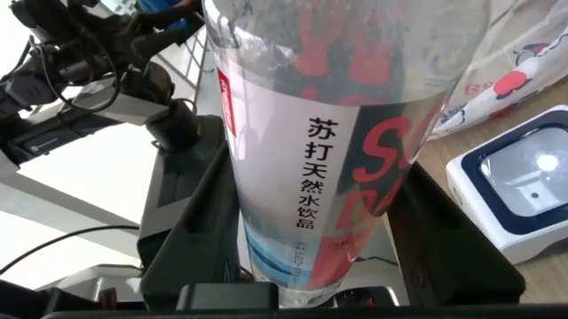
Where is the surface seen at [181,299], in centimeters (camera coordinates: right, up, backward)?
(-2.2, -3.1, -6.3)

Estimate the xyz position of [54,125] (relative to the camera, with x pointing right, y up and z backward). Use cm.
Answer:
(-34.8, 5.1, -44.0)

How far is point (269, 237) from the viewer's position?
9.7 centimetres

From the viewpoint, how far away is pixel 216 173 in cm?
9.9

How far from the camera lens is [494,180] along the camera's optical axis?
25.0cm

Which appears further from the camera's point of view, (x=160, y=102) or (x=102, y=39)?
(x=160, y=102)

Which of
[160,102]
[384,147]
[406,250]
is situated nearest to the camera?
[384,147]

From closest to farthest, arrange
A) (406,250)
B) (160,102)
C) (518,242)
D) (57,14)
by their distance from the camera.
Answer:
(406,250) → (518,242) → (57,14) → (160,102)

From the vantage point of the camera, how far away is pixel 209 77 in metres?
2.801

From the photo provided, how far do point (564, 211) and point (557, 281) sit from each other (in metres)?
0.071

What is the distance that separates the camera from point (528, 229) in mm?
217

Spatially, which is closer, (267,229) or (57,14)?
(267,229)

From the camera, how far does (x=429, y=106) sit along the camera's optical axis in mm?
60

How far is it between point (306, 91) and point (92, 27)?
448mm

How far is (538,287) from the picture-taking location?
24.1 centimetres

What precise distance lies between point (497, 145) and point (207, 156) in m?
0.407

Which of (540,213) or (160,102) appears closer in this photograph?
(540,213)

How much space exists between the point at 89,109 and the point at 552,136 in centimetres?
53.5

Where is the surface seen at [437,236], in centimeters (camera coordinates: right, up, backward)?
(4.1, -2.0, -7.6)

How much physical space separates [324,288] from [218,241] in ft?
0.208

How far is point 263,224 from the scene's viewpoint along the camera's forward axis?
9.3 centimetres

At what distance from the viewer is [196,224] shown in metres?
0.084

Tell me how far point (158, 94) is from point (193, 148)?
109 mm
